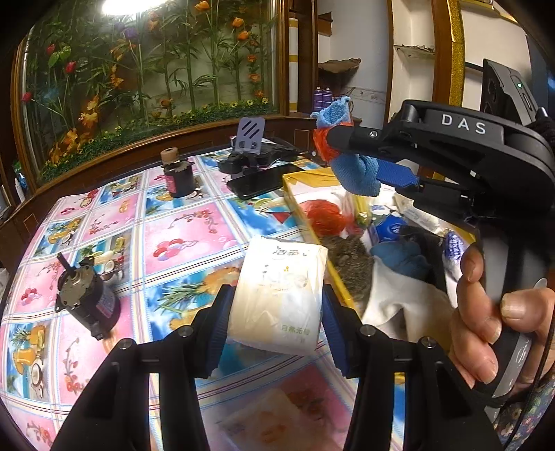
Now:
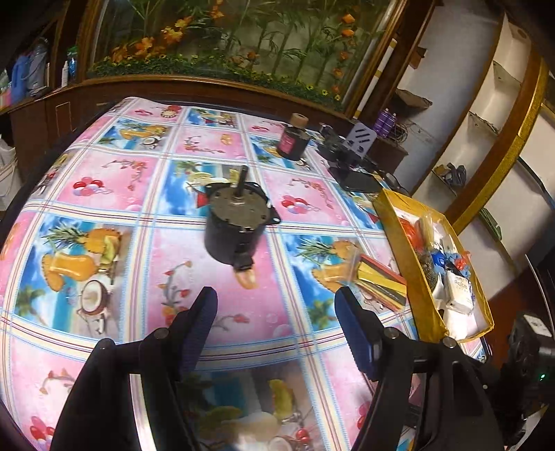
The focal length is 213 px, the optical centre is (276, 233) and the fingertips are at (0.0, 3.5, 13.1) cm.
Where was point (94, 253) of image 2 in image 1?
[34, 345]
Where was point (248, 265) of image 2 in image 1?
[99, 334]
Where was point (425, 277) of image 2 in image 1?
[340, 278]
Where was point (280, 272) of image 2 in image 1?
[138, 332]
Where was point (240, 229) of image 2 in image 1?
[71, 307]
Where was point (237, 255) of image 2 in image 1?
[92, 326]
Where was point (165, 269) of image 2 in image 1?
[66, 347]
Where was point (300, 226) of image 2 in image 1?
[167, 273]
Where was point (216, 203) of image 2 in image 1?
[64, 289]
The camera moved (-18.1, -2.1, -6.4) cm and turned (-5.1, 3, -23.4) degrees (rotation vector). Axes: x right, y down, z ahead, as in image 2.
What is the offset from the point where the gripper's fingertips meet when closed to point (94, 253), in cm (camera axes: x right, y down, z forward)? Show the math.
Match in image 1: (34, 345)
Lens distortion: too large to triangulate
Estimated depth ≈ 15.4 cm
Right of the camera ≈ -18.2 cm
Down from the camera ≈ 2.0 cm
From the fingertips = (right, down, depth) − fingertips = (-18.2, 2.0, 15.4) − (0.0, 3.5, 13.1) = (-18.2, -1.5, 2.3) cm
Would the fingertips close on that exact spot? no
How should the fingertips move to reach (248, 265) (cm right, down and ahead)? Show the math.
Match in image 1: (99, 334)
Lens distortion: too large to triangulate
Estimated depth ≈ 19.9 cm
Right of the camera = (x − centre x) × depth ÷ focal length = (248 − 276) × 19.9 ÷ 213 = -2.6 cm
Down from the camera = (y − centre y) × depth ÷ focal length = (265 − 233) × 19.9 ÷ 213 = 3.0 cm
From the fingertips = (right, down, depth) − fingertips = (-2.6, 3.0, 19.9) − (0.0, 3.5, 13.1) = (-2.6, -0.5, 6.8) cm
Would the fingertips close on that exact spot? no
